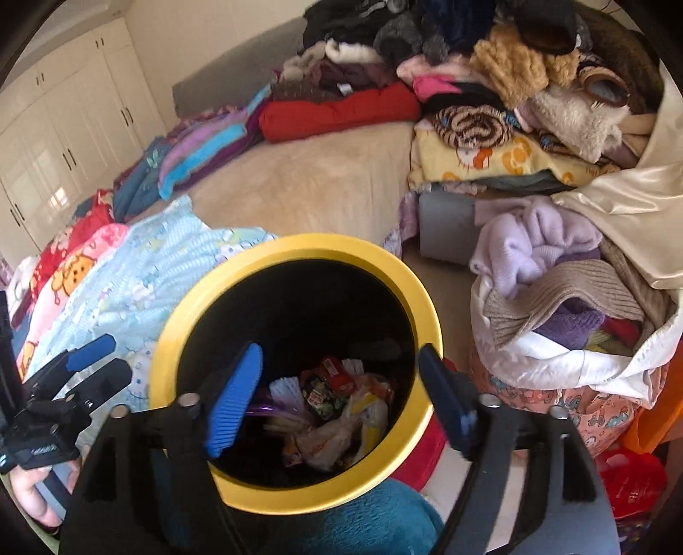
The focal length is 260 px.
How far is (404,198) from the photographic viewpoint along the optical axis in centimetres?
72.9

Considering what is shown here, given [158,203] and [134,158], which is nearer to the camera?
[158,203]

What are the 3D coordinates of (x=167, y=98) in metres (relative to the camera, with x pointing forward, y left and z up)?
(1.812, 1.832, 1.936)

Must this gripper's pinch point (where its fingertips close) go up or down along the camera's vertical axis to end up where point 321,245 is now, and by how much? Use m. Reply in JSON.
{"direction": "up", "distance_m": 0.074}

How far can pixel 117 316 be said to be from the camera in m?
0.332

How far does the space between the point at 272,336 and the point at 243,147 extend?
0.730m

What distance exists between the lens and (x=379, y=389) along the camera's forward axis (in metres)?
0.326

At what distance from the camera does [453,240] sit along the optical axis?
0.698 metres

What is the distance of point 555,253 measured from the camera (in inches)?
12.84

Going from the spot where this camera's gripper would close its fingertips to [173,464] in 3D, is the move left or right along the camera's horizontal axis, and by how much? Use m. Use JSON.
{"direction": "left", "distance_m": 0.042}

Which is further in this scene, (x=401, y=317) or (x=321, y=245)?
(x=321, y=245)

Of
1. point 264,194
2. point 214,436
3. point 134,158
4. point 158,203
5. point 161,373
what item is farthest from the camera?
point 134,158

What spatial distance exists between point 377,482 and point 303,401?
0.251 metres

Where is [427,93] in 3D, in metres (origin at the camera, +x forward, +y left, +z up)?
(0.565, -0.246, 0.522)

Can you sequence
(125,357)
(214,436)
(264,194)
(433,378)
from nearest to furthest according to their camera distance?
(214,436), (433,378), (125,357), (264,194)

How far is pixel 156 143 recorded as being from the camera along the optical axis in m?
1.269

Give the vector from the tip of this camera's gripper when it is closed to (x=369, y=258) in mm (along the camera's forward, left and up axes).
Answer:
(118, -27, 58)

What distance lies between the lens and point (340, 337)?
38.1 cm

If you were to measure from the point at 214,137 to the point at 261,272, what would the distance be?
0.707 m

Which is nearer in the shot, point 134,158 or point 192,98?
point 192,98

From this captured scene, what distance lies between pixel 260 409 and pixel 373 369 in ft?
0.583

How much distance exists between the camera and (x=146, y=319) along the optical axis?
304 mm

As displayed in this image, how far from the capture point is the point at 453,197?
65.0 cm

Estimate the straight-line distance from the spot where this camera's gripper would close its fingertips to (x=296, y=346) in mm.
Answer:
264

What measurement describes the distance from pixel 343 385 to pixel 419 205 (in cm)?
54.9

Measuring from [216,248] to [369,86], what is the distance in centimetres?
71.5

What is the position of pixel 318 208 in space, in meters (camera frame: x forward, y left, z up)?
(0.454, 0.038, 0.129)
